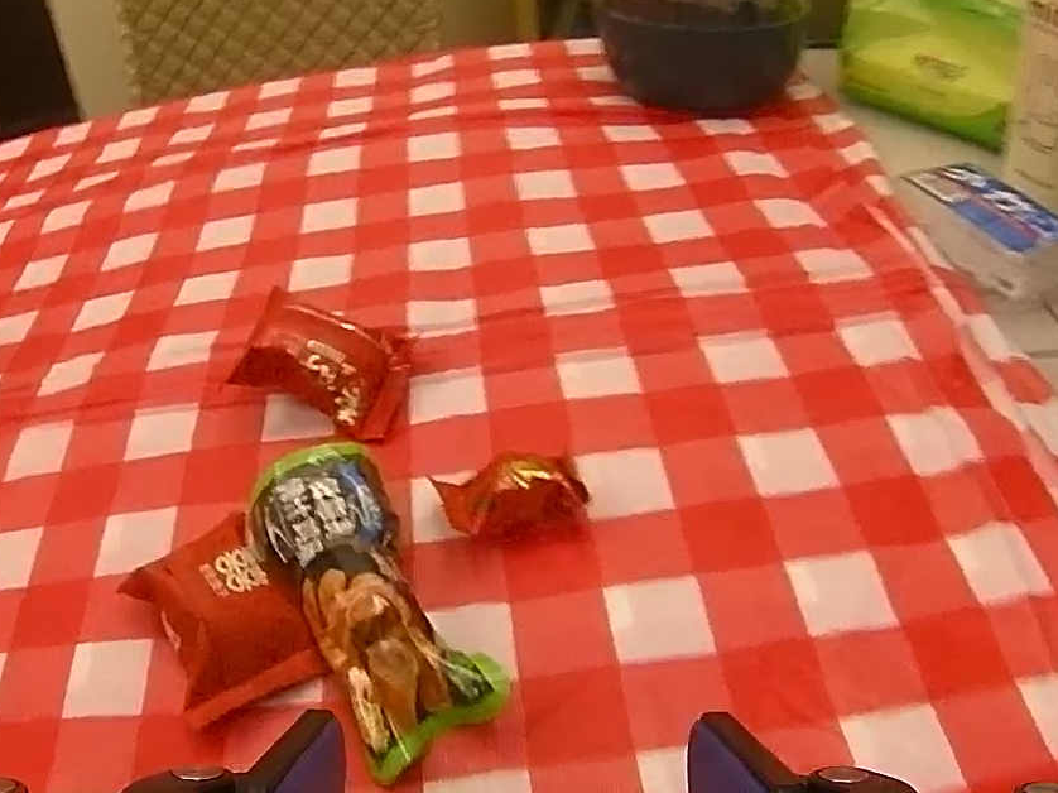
If I pad the canvas so the long green-edged snack bar ends up centred, which side needs no padding, left or right? right
From the viewpoint of someone standing in front of the camera but facing toward the lens, on which side, right or left, does the small red candy at 510,499 sit relative to the red packet at 224,611? left
If the gripper drifted off the red packet at 224,611 and ended up over the small red candy at 510,499, which way did it drift, right or left? right
Should the camera swing left or right to carry the long green-edged snack bar away from the centre of the view? right
